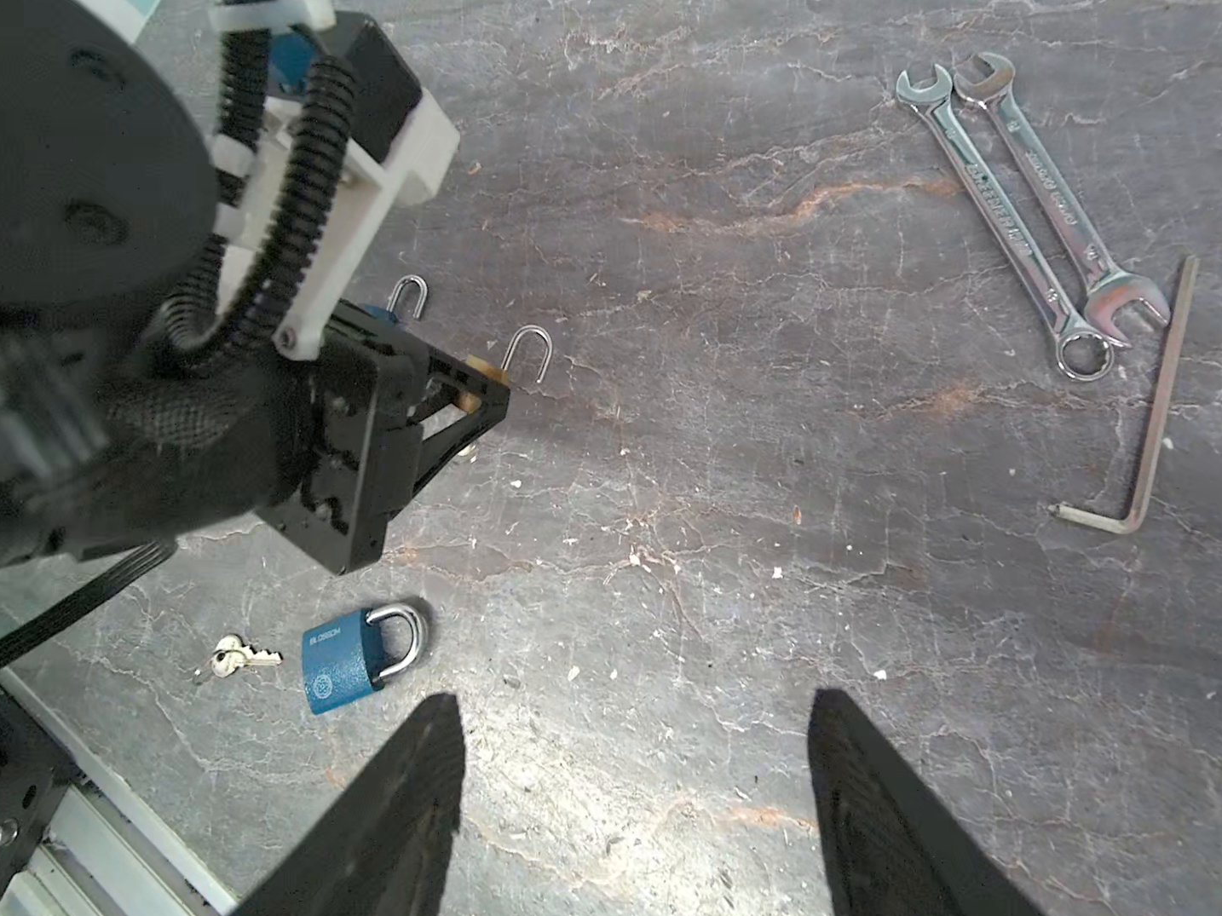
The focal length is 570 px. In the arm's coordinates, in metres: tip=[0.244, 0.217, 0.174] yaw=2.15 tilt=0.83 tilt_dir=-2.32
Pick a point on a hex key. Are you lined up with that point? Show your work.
Hex key: at (1158, 417)
Spot straight below the gripper: (729, 660)
Gap right in the image ≈ 0.175 m
Gap up in the image ≈ 0.086 m
Image right, in the arm's axes = (cos(yaw), sin(yaw)) = (cos(2.15), sin(2.15)) = (-0.547, 0.837)
Image up, in the arm's axes = (-sin(yaw), cos(yaw)) = (-0.837, -0.547)
Move = gap right × image right + gap up × image up = 0.175 × (-0.547, 0.837) + 0.086 × (-0.837, -0.547) = (-0.168, 0.099) m
Target = tip + move = (0.244, 0.217) + (-0.168, 0.099) = (0.076, 0.316) m
Length of the move = √((-0.168)² + 0.099²) = 0.195 m
Lined up (within 0.02 m)? 0.195 ≥ 0.02, so no
